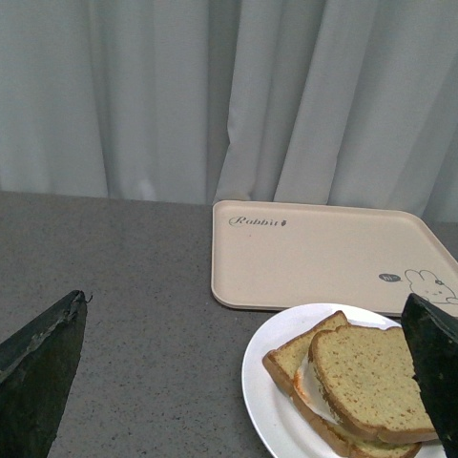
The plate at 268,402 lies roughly 29.5 cm from the fingertips.
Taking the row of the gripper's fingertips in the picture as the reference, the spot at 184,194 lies above it.
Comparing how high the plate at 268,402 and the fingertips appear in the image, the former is lower.
